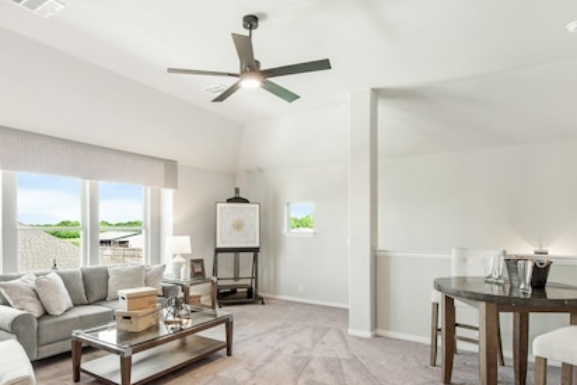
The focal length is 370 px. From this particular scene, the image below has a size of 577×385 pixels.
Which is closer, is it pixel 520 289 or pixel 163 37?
pixel 520 289

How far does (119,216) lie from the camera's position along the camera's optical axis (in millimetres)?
5240

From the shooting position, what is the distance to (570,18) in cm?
316

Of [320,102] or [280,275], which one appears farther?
[280,275]

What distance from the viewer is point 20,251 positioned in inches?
158

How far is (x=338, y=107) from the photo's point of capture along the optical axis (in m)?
5.31

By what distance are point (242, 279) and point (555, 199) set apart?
471 centimetres

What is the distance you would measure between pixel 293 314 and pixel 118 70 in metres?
3.87

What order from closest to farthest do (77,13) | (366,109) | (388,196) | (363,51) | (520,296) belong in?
1. (520,296)
2. (77,13)
3. (363,51)
4. (366,109)
5. (388,196)

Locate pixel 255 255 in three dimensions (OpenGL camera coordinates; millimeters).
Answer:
(-599, -1135, -6394)

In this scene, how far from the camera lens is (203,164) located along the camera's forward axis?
20.7 ft

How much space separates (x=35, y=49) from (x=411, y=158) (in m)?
5.02

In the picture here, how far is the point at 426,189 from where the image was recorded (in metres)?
5.82

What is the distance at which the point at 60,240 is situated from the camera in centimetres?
446

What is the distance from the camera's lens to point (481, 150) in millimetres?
5481

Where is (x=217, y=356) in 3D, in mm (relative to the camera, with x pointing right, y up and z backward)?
(-698, -1609, -3420)

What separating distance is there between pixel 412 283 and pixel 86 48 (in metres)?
4.14

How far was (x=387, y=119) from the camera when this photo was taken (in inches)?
207

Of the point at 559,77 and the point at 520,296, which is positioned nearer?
the point at 520,296

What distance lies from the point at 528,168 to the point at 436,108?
5.29 ft

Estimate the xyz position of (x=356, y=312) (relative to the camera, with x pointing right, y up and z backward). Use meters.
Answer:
(0.79, -1.44, -4.29)

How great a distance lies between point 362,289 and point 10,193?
4168 millimetres

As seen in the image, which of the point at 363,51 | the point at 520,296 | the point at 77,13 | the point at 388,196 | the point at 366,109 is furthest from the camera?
the point at 388,196
